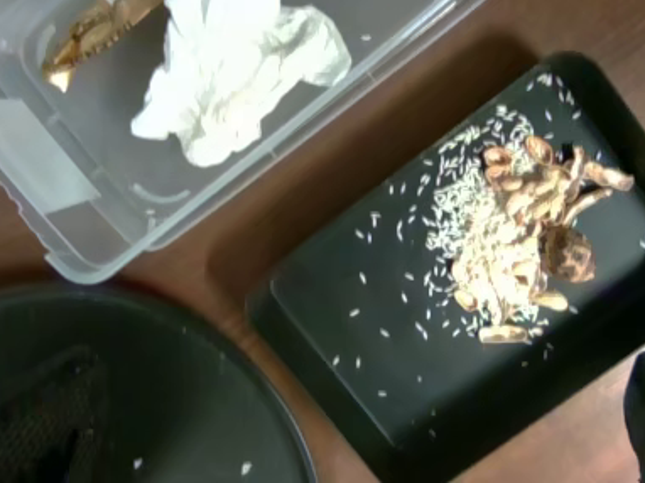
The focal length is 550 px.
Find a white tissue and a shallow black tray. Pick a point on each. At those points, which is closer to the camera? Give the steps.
White tissue: pixel (249, 46), depth ≈ 33.4 cm
Shallow black tray: pixel (470, 390), depth ≈ 39.0 cm
Depths: 33.4 < 39.0
Answer: white tissue
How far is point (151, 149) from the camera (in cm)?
38.1
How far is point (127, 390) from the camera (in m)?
0.396
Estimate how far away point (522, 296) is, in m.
0.380
